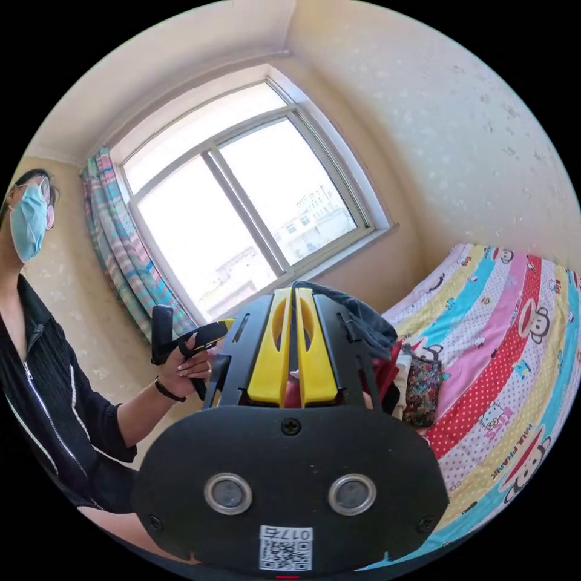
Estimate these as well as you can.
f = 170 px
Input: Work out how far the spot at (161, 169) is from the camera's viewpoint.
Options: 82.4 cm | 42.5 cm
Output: 82.4 cm
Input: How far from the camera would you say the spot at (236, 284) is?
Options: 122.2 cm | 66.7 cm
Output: 122.2 cm
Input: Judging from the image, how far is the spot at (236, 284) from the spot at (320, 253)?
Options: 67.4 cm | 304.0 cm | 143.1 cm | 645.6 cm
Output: 67.4 cm
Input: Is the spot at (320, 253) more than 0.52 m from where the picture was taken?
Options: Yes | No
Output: Yes
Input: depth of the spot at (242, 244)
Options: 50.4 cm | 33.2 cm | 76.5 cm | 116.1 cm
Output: 116.1 cm
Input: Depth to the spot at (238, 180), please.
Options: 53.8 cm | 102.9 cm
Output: 102.9 cm
